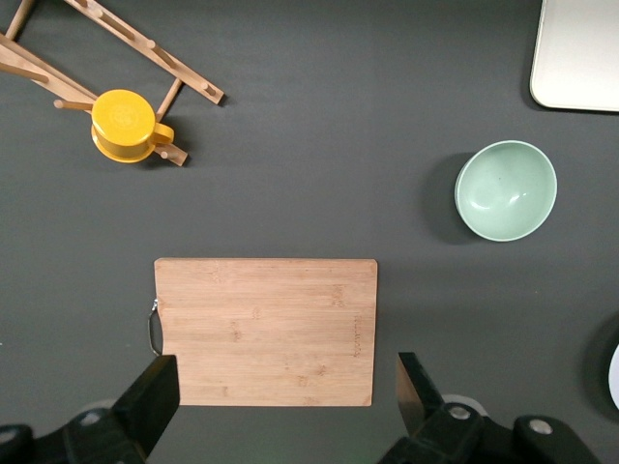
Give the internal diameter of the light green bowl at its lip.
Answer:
~12.2 centimetres.
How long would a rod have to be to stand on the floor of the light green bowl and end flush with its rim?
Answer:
~4.5 centimetres.
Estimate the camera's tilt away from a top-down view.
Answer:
~9°.
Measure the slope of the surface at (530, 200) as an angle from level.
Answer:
~53°.
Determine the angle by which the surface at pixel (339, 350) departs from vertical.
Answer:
~89°.
